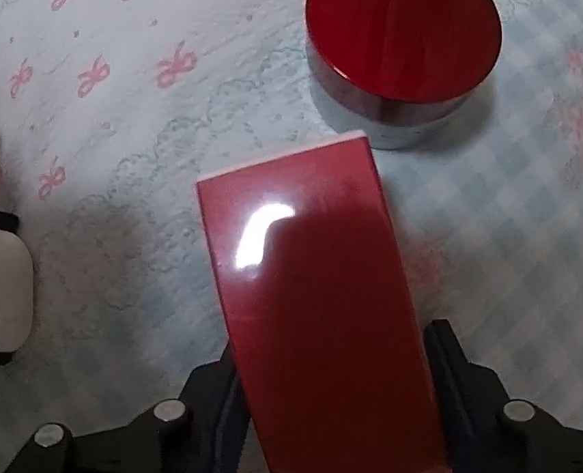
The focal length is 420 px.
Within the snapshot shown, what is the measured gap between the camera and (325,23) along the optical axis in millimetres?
89

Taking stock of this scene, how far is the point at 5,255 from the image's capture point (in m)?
0.118

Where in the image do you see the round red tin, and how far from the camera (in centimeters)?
(403, 32), 8.7 centimeters

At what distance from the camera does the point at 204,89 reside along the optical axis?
0.126m

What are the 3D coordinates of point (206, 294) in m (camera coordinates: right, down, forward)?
(-0.026, 0.017, 0.124)

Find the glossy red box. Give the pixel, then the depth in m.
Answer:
[333,360], 0.082 m

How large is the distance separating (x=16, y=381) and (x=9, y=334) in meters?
0.021

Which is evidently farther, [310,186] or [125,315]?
[125,315]

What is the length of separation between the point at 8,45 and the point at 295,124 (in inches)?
5.03

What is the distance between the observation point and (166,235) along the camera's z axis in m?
0.125

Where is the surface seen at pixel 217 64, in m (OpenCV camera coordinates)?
(-0.025, -0.055, 0.126)

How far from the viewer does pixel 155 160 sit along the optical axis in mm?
126

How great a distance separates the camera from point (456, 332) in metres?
0.121

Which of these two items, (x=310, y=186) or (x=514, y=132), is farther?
(x=514, y=132)

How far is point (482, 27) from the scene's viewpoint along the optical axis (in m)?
0.086

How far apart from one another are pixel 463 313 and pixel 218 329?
7.5 cm

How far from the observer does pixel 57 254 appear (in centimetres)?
12.6
